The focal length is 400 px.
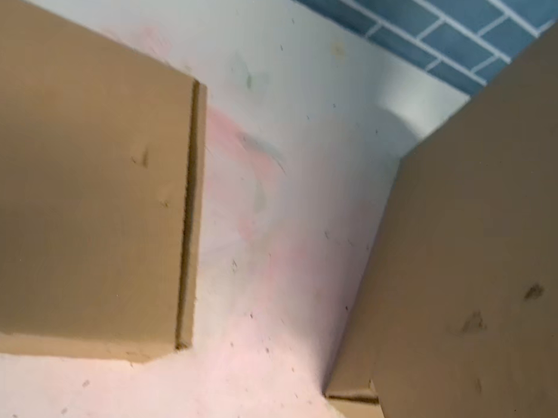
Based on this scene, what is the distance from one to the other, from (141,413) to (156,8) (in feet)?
0.960

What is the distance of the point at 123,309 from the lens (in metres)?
0.185

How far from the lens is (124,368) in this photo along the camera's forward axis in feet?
0.733

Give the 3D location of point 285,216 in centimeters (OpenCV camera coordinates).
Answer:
(0.2, 0.9, 35.1)

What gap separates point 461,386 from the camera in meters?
0.220

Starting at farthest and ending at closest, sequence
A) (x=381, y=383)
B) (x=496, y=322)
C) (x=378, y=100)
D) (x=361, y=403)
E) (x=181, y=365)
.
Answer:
(x=378, y=100)
(x=361, y=403)
(x=381, y=383)
(x=181, y=365)
(x=496, y=322)

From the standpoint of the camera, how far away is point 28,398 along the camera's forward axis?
0.608 ft

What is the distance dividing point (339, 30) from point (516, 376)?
1.304 ft

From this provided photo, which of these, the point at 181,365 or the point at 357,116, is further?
the point at 357,116

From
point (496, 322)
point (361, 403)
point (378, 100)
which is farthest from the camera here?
point (378, 100)

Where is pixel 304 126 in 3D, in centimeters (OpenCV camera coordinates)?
(1.9, -7.1, 40.5)

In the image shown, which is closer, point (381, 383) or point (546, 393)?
point (546, 393)

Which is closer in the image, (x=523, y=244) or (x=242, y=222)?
(x=523, y=244)

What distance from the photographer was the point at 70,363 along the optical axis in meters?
0.205

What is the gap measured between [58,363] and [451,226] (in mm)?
270

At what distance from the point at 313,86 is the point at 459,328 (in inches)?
10.65

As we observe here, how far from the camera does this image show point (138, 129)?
0.223 meters

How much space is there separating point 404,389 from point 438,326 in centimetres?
4.0

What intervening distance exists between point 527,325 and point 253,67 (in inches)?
11.15

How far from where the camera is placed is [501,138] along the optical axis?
0.319 meters

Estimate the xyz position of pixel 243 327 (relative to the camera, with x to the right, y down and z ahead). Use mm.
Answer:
(-28, 82, 288)

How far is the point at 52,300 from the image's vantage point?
0.165m

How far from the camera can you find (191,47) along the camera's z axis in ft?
1.127
